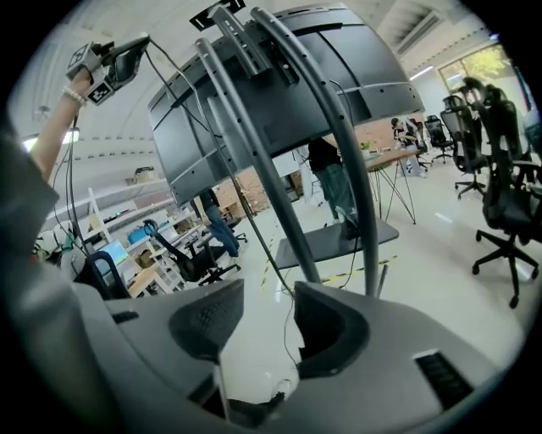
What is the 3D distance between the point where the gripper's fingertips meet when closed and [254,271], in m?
1.622

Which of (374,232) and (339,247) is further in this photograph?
(339,247)

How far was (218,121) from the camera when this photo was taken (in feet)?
1.221

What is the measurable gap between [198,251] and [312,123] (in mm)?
2056

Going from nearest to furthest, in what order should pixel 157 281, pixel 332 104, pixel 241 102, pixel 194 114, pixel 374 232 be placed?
pixel 332 104
pixel 241 102
pixel 374 232
pixel 194 114
pixel 157 281

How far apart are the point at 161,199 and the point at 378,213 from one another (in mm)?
4282

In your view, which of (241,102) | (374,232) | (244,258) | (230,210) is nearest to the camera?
(241,102)

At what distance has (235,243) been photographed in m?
2.110

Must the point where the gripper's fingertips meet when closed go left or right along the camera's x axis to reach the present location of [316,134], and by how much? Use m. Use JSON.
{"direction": "right", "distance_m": 0.141}

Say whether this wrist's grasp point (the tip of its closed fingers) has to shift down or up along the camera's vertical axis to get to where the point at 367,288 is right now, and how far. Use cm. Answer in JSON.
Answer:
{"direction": "down", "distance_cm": 23.4}

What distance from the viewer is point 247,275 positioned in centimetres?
155.2

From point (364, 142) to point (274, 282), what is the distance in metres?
1.908

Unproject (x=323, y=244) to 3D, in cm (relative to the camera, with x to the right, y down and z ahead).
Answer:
(22.0, 12.2, 49.2)

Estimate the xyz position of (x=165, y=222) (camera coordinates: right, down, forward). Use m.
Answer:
(-2.035, 0.155, 2.095)

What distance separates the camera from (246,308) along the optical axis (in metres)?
1.056

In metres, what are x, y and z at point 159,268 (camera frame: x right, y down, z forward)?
(-1.757, 0.857, 1.580)

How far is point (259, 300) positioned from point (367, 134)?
2.249 metres

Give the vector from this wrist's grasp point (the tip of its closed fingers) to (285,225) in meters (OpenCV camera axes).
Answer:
(0.050, -0.024, 0.239)

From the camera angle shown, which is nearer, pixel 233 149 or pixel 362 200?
pixel 362 200

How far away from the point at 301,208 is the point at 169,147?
9.067 feet

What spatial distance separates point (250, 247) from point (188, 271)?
1185mm

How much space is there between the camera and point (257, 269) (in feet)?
5.172

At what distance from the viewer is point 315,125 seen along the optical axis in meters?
0.313

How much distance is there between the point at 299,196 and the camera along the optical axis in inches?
144.43

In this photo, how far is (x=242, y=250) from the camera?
7.414 ft

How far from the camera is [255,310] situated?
99.7cm
